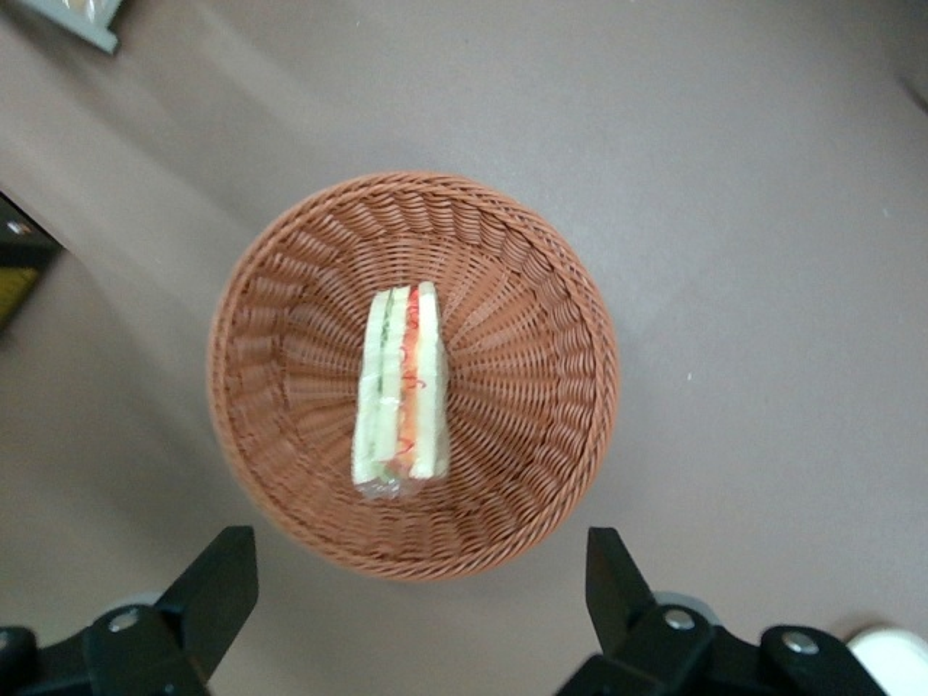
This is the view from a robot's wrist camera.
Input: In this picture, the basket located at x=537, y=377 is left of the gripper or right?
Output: right
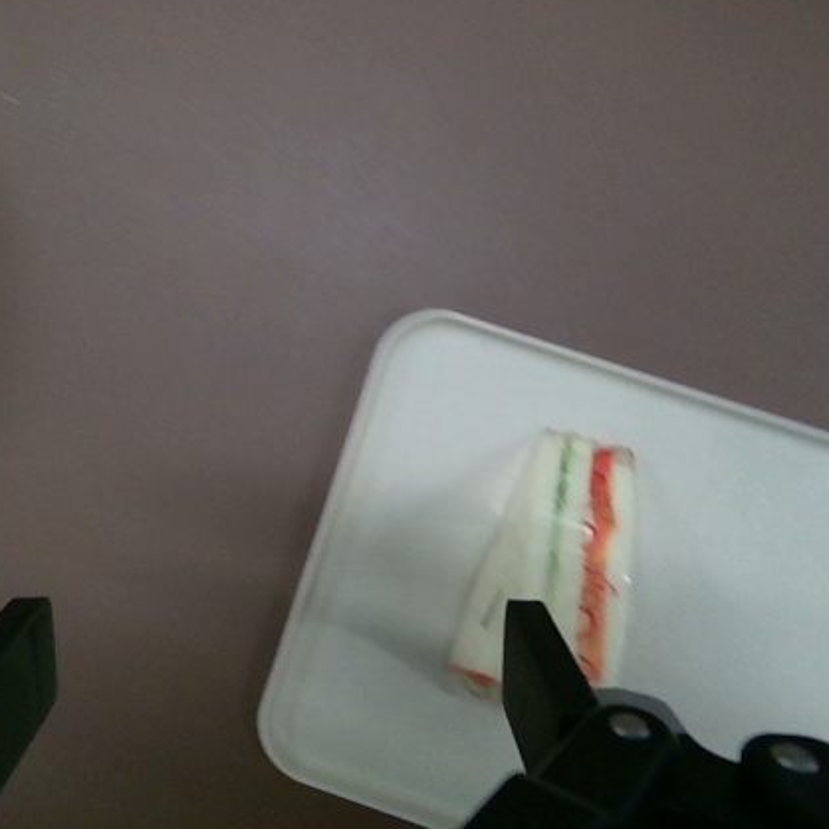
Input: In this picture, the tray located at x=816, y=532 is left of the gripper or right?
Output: right
